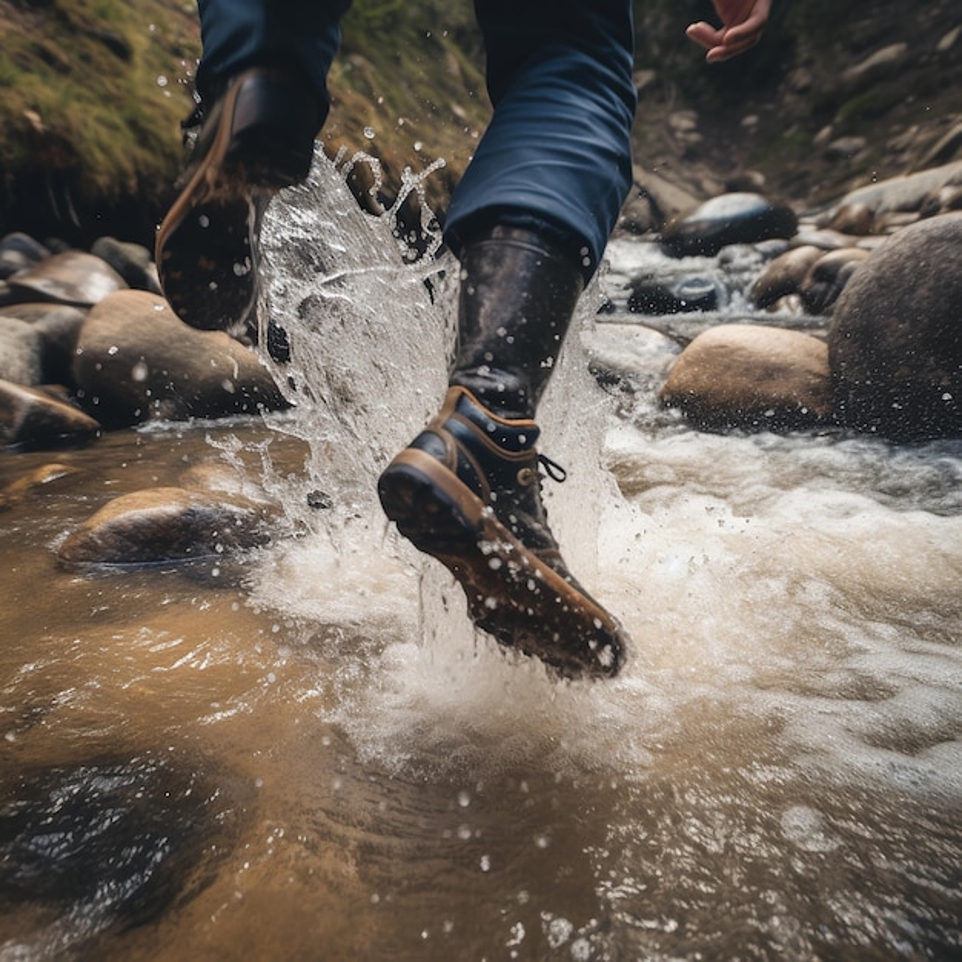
From where the picture was taken, the wet stone at (x=165, y=529) is about 1.21 meters away.
From the image, the width of the hiking boot at (x=498, y=535) is estimated at 0.13 meters.
Looking through the camera, the hiking boot at (x=498, y=535) is about 0.77 meters away.
As the crow flies, the hiking boot at (x=498, y=535) to the wet stone at (x=165, y=529) is 0.62 meters.
